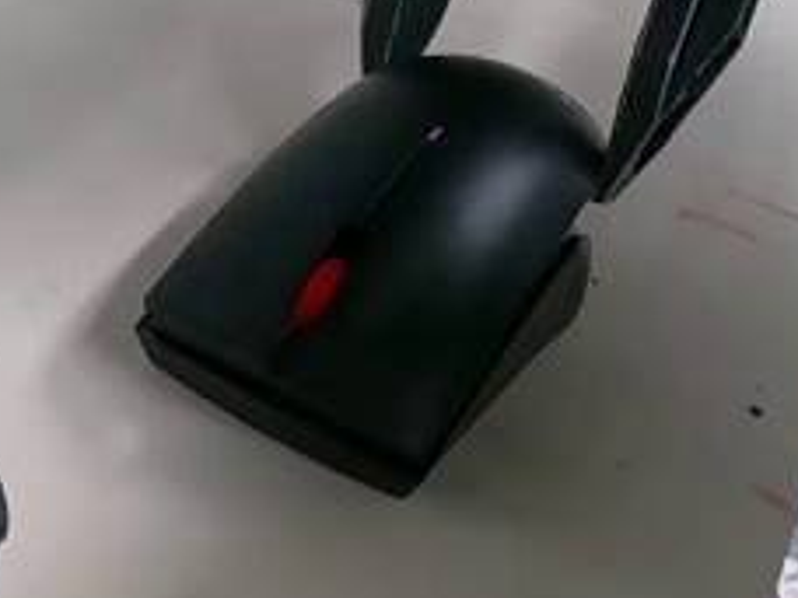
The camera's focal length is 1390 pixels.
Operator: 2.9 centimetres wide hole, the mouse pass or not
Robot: Nope.
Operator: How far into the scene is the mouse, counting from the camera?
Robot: About 24.2 centimetres from the camera.
